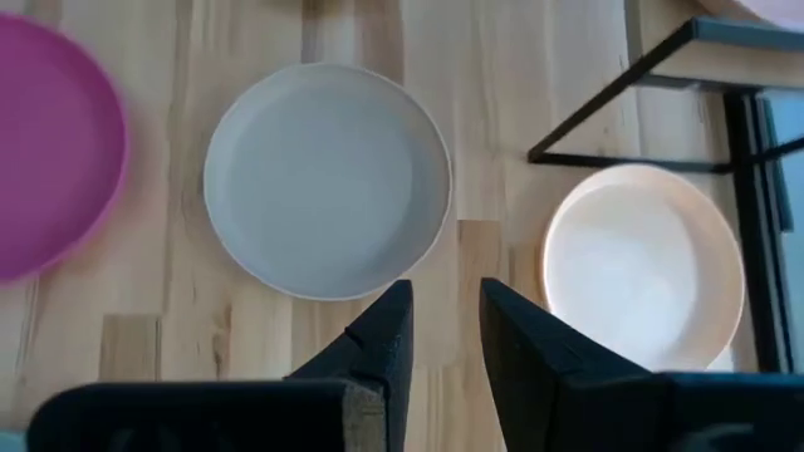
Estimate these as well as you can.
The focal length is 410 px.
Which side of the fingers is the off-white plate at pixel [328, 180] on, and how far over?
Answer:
Left by 7.6 centimetres
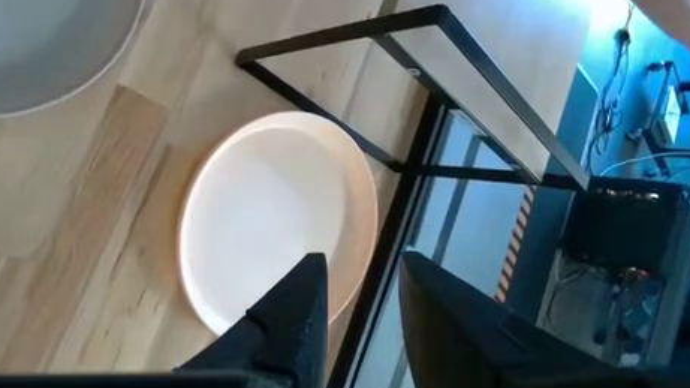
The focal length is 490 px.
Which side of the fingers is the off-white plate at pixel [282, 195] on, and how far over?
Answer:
Left by 4.4 centimetres
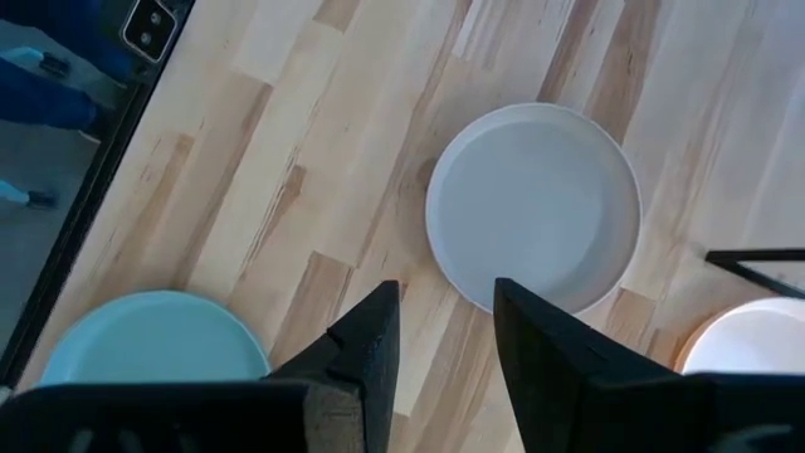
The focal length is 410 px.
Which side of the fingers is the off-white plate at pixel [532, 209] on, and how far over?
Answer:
Right by 9.9 centimetres
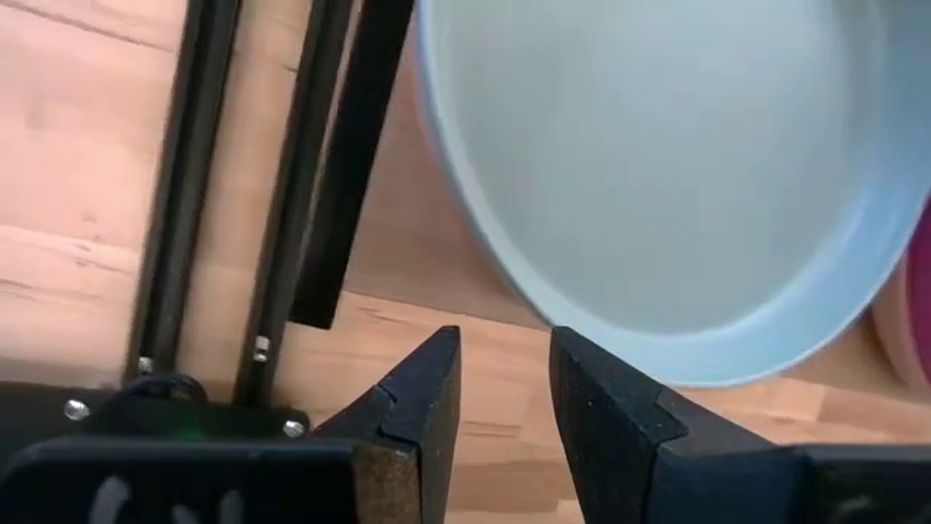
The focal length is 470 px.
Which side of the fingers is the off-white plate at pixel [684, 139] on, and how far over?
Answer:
Right by 6.6 centimetres
